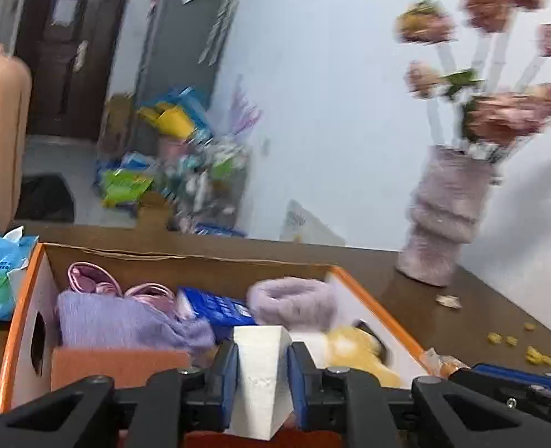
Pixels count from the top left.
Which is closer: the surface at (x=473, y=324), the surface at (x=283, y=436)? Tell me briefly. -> It's the surface at (x=283, y=436).
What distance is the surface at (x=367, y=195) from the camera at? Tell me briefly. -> Roughly 49.3 inches from the viewpoint.
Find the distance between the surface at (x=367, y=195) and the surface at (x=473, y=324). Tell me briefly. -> Roughly 27.8 inches.
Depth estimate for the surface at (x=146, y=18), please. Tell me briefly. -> It's 155.6 inches away.
